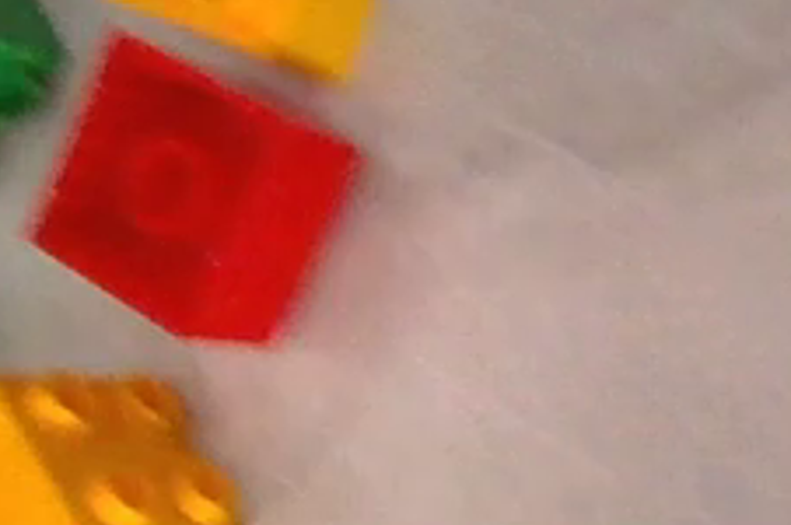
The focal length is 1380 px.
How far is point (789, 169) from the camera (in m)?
0.17
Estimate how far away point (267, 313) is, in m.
0.19
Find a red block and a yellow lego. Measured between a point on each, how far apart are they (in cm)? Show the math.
Red block: at (197, 197), depth ≈ 17.9 cm
Yellow lego: at (47, 523), depth ≈ 17.6 cm
Offset across the image ≈ 4.6 cm
Depth offset = 17.9 − 17.6 = 0.3 cm
Distance = √(offset across the image² + depth offset²) = √(4.6² + 0.3²) = 4.6 cm
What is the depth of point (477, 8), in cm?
18.8
